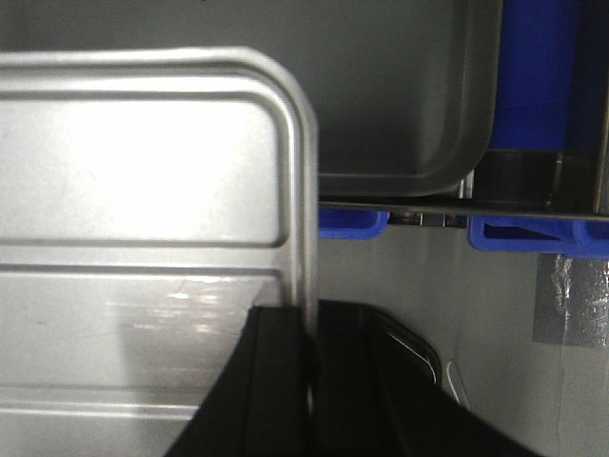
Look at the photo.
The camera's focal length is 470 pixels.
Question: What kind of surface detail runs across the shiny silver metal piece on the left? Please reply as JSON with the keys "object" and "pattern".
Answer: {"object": "silver metal piece", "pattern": "raised straight ridges"}

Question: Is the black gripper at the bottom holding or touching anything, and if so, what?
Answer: It appears to be gripping the edge of the silver metal tray.

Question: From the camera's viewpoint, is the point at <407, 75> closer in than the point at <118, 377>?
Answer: no

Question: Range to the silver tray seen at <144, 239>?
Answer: around 12.2 centimeters

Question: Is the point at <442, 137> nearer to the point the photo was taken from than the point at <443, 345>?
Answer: yes

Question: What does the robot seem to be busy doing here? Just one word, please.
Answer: Grasping

